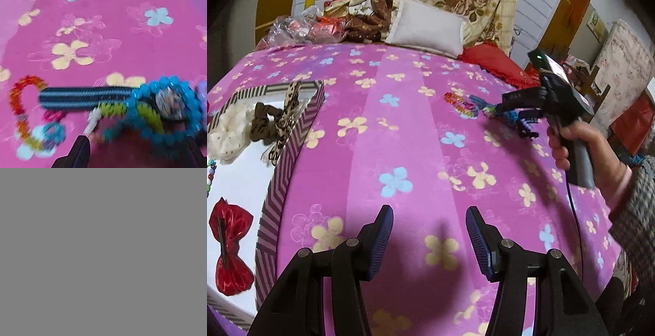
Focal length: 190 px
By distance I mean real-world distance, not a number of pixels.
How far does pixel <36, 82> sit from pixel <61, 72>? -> 1.1 inches
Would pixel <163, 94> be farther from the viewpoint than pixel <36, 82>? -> no
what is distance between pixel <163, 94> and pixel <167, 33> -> 3.5 inches
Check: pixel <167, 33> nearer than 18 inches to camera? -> yes
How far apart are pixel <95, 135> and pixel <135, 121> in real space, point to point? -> 1.5 inches
